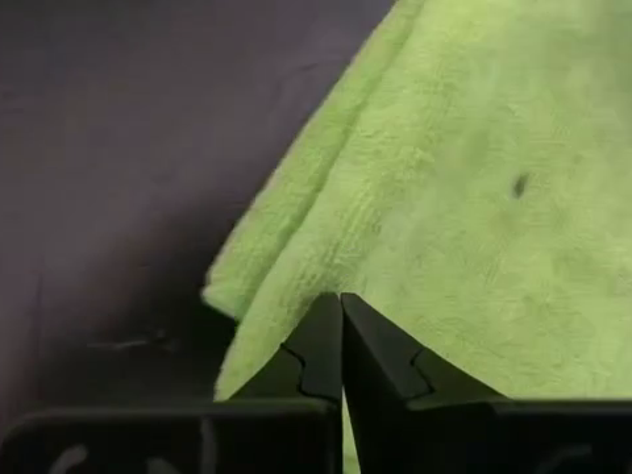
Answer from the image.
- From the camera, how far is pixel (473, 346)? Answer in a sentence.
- Its depth is about 0.145 m.
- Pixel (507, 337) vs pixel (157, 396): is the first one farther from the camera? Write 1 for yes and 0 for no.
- 1
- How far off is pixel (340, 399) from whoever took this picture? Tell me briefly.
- 0.061 m.
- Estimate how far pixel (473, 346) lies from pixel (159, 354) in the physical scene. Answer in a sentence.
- My estimate is 0.102 m.
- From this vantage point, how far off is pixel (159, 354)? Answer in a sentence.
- I'd estimate 0.127 m.
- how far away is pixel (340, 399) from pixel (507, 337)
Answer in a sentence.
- My estimate is 0.109 m.
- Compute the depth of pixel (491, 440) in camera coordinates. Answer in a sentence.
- The camera is 0.038 m from pixel (491, 440).
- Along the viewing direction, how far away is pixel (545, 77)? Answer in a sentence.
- I'd estimate 0.156 m.
